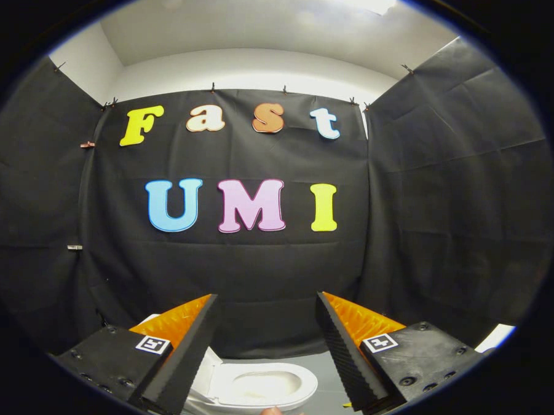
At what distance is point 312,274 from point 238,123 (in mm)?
1155

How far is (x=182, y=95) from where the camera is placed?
1206 millimetres

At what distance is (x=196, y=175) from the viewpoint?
1.066 metres

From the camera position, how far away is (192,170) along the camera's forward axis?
3.504 feet

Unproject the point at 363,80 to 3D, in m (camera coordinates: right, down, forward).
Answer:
(0.986, -1.664, 1.676)

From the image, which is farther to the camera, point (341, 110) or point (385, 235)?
point (341, 110)

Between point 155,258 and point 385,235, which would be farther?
point 385,235

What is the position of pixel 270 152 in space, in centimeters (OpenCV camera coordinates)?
(-3.5, -38.1, 117.5)

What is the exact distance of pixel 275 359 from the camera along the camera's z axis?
3.116 feet

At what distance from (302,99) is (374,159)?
0.763 m

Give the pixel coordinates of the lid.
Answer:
[203,371]

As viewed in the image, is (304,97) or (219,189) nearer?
(219,189)

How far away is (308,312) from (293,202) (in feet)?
2.467

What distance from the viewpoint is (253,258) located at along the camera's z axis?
1004 mm

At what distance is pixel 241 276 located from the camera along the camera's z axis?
3.203 feet

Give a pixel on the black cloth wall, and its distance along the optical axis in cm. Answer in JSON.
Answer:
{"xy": [240, 272], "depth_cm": 97.8}

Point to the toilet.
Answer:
[265, 386]

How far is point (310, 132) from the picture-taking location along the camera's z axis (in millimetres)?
1267

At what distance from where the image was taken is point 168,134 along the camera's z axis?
1.106 metres

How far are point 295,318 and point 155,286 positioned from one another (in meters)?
0.828
